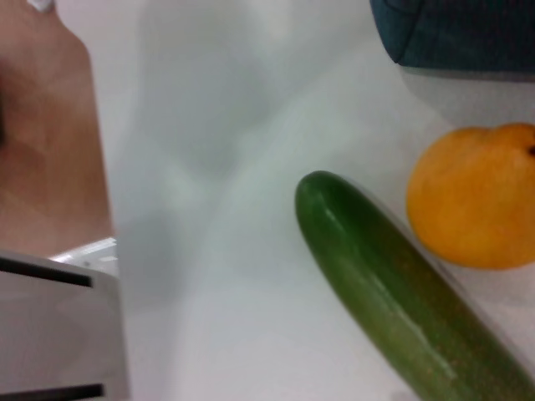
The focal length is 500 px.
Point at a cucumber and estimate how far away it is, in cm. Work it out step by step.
Pixel: (430, 336)
Edges: (368, 334), (436, 273)
Apparent size = sqrt((436 - 368)**2 + (334 - 273)**2) = 91 px
Real size ~ 4.7 cm
Distance = focal length * real size / apparent size = 500 * 4.7 / 91 = 25.8 cm
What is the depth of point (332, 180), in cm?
28.3
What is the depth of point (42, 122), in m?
1.62
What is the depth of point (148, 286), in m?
0.34
